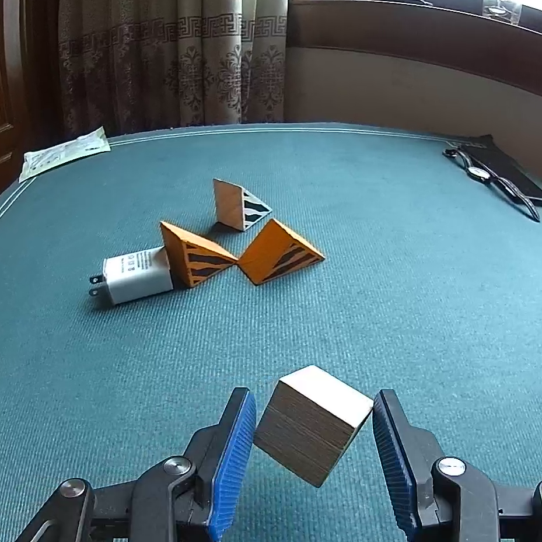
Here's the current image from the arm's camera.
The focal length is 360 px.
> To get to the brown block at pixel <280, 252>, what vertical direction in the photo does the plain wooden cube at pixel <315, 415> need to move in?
up
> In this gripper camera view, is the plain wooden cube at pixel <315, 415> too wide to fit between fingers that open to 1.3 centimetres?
yes
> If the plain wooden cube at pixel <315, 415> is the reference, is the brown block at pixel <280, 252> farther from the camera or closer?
farther
